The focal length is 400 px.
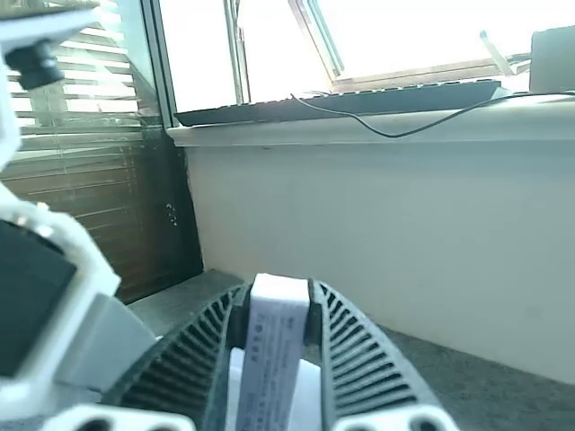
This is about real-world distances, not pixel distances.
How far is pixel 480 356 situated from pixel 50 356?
45.1cm

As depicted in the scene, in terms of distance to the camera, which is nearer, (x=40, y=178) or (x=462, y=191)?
(x=462, y=191)

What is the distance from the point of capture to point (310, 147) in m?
0.496

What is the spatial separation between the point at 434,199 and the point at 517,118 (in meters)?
0.122

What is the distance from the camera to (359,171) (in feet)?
1.528

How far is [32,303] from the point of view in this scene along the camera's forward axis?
3.73 inches

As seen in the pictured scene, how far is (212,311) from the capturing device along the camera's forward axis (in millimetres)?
111

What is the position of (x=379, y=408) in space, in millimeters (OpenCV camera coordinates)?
(16, 37, 79)

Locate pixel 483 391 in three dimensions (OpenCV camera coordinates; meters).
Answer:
(0.181, 0.171, 0.397)

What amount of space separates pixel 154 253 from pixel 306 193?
29.6cm

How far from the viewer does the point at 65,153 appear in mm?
546

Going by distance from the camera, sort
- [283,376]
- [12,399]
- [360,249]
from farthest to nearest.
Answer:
[360,249] → [283,376] → [12,399]

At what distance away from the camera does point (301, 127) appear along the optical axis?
0.442 meters

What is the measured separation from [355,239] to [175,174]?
31.8cm

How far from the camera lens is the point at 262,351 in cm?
12.0

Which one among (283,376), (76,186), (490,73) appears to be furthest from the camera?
(490,73)

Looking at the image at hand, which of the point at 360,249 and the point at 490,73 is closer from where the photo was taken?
the point at 360,249

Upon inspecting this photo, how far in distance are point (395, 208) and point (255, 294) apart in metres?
0.361

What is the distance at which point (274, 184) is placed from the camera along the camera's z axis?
0.560m

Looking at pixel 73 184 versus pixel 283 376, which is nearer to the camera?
pixel 283 376

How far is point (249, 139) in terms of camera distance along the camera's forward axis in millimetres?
503

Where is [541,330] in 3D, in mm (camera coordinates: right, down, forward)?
(238, 112, 397)

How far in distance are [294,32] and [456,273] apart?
565 mm
